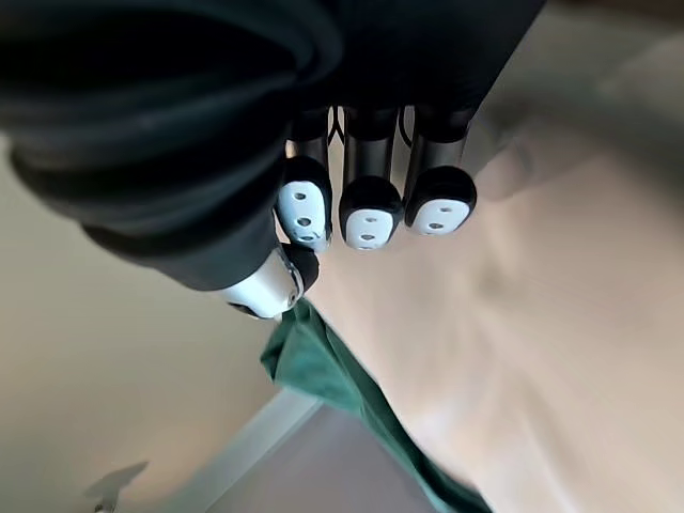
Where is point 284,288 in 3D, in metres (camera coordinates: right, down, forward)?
(-0.017, 0.007, 0.112)

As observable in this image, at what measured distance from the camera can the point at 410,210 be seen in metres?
0.117

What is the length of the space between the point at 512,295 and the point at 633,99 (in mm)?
93

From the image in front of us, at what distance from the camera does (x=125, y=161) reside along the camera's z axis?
0.163ft

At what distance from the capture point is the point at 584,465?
15.2 centimetres

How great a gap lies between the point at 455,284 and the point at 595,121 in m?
0.096

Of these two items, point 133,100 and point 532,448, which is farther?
point 532,448

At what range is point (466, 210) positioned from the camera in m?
0.108

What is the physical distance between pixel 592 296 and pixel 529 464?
97 mm

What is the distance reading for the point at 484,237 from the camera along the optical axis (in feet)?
0.561

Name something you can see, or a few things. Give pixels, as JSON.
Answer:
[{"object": "green cloth", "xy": [326, 369]}]

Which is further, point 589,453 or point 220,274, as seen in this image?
point 589,453

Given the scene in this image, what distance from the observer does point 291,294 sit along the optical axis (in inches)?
4.63

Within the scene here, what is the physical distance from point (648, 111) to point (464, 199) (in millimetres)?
89

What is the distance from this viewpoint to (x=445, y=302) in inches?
7.59

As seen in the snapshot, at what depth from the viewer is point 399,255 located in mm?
211

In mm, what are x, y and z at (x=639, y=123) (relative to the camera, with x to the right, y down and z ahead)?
(120, -57, 124)

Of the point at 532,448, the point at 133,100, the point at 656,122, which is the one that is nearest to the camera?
the point at 133,100
